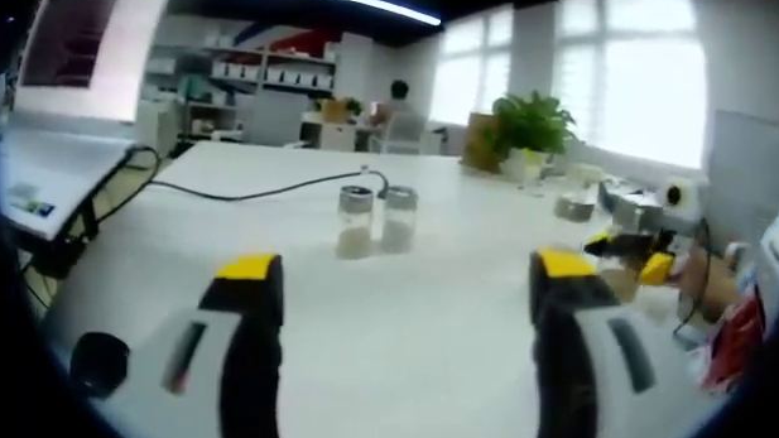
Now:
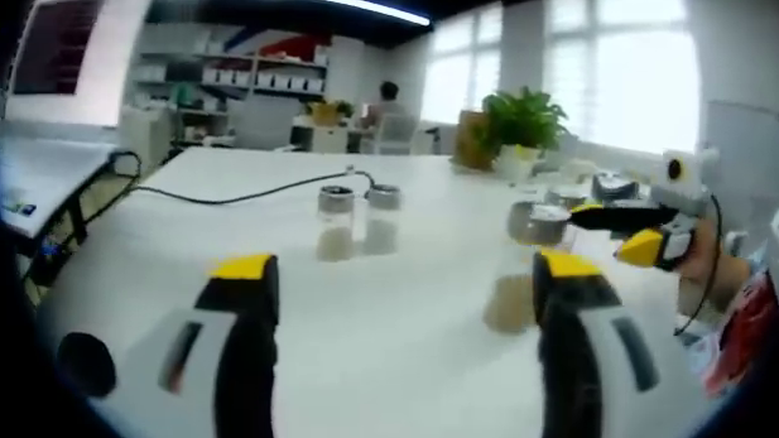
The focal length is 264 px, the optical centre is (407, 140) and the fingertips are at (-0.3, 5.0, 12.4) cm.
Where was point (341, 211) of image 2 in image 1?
[361, 211]
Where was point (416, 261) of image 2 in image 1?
[429, 263]
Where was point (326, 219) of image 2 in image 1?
[346, 218]
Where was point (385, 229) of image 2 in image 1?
[401, 229]
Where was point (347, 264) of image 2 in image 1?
[364, 263]
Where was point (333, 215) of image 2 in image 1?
[354, 215]
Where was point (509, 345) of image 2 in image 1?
[514, 348]
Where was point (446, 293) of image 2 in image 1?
[458, 295]
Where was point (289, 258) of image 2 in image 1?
[303, 256]
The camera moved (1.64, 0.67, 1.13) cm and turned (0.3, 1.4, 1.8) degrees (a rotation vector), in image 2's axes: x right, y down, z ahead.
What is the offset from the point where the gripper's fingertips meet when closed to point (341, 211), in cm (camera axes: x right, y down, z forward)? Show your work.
Match in image 1: (361, 211)
Lens distortion: too large to triangulate
Estimated depth ≈ 30.1 cm
Right of the camera ≈ -7.9 cm
Down from the camera ≈ 8.5 cm
Offset = (right, down, depth) - fingertips = (-7.9, 8.5, 30.1) - (-0.3, 5.0, 12.4) = (-7.6, 3.5, 17.7) cm
Between the fingers? no
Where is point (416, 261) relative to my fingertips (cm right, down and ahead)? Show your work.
Match in image 1: (429, 263)
Lens distortion: too large to triangulate
Estimated depth ≈ 32.8 cm
Right of the camera ≈ 1.2 cm
Down from the camera ≈ 16.3 cm
Offset = (right, down, depth) - fingertips = (1.2, 16.3, 32.8) - (-0.3, 5.0, 12.4) = (1.5, 11.3, 20.4) cm
Between the fingers? no
